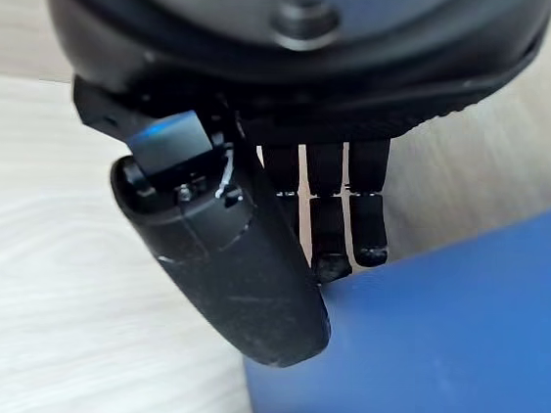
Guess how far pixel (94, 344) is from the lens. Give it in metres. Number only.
0.214
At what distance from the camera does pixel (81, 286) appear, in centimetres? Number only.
22.3
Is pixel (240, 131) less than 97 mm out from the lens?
Yes
